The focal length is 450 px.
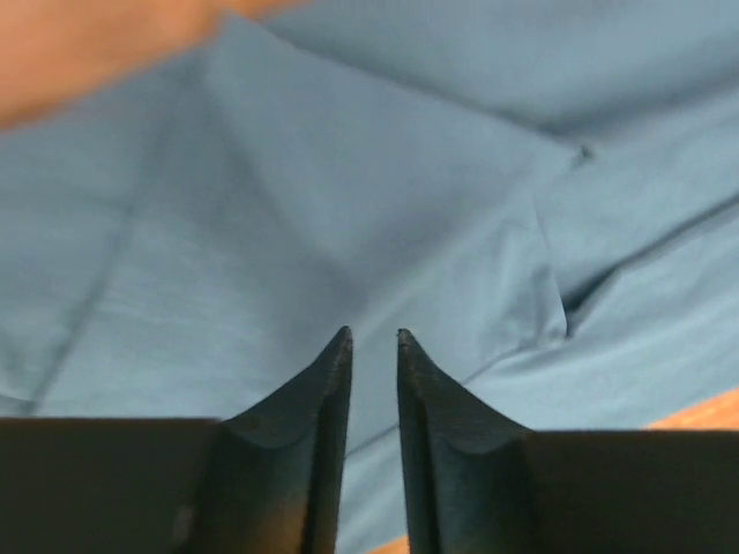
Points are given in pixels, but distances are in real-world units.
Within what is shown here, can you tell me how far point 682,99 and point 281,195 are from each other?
0.162 metres

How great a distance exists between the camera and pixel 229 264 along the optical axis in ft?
0.560

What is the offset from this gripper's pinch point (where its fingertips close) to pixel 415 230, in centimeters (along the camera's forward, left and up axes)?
(2.8, -1.6, 4.0)

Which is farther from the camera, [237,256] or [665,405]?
[665,405]

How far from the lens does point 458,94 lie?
0.159 meters

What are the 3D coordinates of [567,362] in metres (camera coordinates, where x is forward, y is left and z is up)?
(0.237, -0.100, -0.044)

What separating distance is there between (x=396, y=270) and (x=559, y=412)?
0.475 feet

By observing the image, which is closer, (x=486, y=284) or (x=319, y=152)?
(x=319, y=152)

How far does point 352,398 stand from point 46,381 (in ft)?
0.427

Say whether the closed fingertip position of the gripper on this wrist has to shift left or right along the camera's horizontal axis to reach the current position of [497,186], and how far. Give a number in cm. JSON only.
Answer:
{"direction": "right", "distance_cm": 4.5}

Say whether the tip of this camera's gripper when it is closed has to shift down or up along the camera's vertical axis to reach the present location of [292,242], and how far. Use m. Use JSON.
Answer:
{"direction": "up", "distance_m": 0.035}

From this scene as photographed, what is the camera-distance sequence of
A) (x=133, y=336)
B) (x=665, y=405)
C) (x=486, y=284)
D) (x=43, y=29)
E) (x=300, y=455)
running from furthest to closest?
(x=665, y=405) → (x=486, y=284) → (x=133, y=336) → (x=43, y=29) → (x=300, y=455)

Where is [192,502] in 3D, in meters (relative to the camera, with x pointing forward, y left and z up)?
(0.032, 0.013, -0.016)

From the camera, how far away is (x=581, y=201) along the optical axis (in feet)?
0.632

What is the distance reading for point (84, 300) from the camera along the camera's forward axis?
165 millimetres

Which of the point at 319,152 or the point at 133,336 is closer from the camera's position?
the point at 319,152

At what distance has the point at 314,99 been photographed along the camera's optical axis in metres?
0.149

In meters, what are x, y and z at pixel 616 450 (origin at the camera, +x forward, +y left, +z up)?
(0.032, -0.017, -0.012)

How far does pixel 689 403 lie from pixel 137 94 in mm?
330

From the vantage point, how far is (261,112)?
0.485ft

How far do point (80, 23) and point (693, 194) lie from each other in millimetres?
245

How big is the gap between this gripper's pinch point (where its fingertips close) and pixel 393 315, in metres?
0.051

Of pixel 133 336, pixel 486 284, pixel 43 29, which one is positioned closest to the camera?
pixel 43 29

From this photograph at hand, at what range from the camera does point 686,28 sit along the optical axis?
0.163m

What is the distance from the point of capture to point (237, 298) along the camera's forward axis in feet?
0.587

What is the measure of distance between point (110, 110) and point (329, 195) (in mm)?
76

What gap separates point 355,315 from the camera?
195 mm
